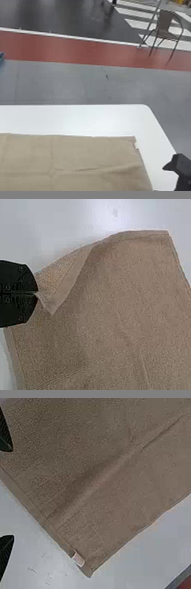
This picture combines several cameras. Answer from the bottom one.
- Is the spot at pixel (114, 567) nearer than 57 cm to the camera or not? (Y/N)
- Y
